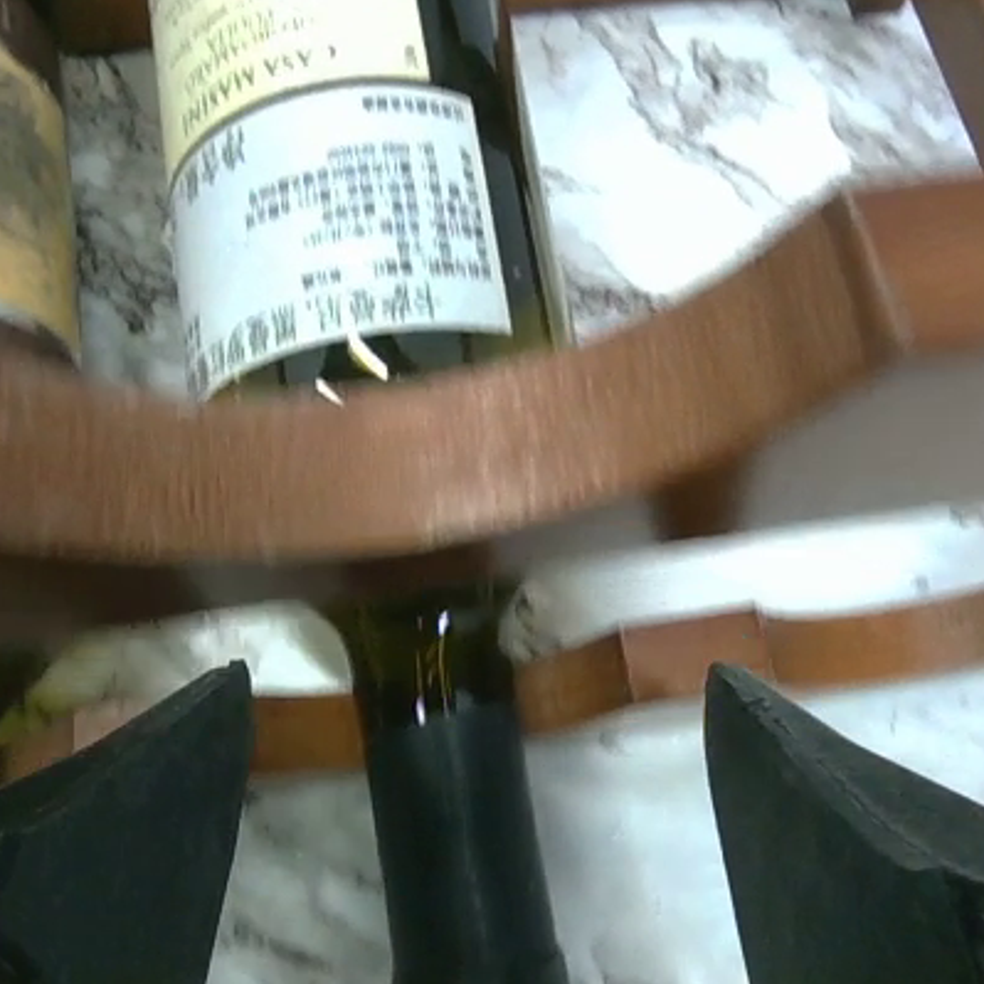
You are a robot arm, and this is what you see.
Q1. Drag the rack at (876,363) horizontally toward the nearest side edge of the frame. Which of its sides is at the back, right or left?
Options: right | left
A1. left

Q2. If I poke the rack at (876,363) on its left side, will it slide toward the centre of the photo?
Options: yes | no
A2. no

